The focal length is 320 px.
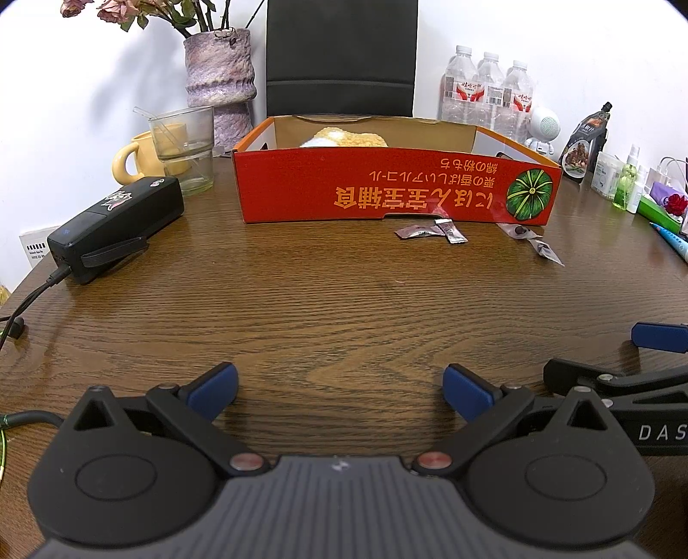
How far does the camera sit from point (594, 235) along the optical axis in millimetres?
310

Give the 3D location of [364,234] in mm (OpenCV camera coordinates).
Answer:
(19, -47, 277)

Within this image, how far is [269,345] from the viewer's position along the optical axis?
6.97 inches

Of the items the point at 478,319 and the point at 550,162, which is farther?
the point at 550,162

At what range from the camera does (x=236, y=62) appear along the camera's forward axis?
439 mm

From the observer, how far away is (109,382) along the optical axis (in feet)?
0.482

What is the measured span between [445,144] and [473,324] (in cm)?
38.1

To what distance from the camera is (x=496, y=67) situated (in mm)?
502

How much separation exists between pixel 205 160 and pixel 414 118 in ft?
1.020

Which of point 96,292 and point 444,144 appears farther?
point 444,144

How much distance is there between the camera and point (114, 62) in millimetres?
464

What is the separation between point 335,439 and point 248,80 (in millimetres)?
592

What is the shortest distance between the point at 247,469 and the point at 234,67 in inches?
23.50

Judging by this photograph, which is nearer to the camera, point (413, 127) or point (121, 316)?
point (121, 316)

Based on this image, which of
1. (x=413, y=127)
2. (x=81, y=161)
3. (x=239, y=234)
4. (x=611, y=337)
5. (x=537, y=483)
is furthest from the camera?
(x=81, y=161)

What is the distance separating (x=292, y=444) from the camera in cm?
13.0

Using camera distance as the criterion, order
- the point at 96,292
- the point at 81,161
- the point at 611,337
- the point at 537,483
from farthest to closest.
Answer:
the point at 81,161
the point at 96,292
the point at 611,337
the point at 537,483

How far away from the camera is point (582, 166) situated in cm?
48.0

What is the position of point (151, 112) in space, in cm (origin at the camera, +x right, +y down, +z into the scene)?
(-43.8, -40.6, 56.0)

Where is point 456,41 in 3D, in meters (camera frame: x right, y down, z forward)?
(0.237, -0.517, 0.491)

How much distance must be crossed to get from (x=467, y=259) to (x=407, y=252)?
5.0 centimetres

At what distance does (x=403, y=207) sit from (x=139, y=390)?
25.9 cm

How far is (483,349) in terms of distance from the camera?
17.3cm
